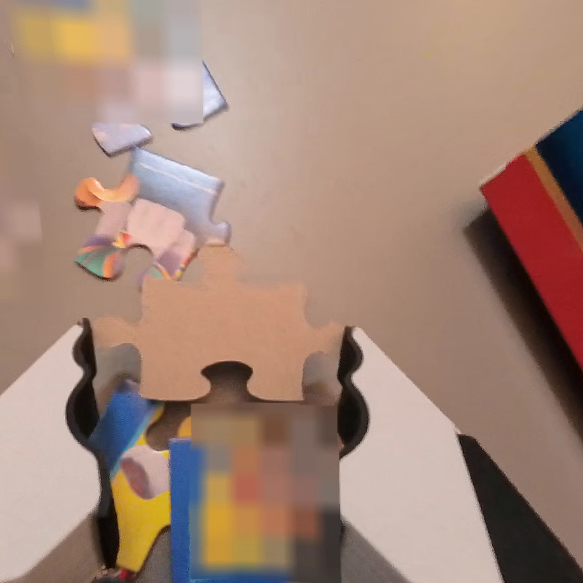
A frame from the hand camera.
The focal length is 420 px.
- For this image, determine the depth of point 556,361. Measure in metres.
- 0.194 m
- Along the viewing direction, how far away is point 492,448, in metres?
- 0.177 m
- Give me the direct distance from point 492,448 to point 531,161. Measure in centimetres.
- 10.8 cm
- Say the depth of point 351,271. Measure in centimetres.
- 19.1 cm
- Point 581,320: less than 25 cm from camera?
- Yep
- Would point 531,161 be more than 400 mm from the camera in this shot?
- Nope
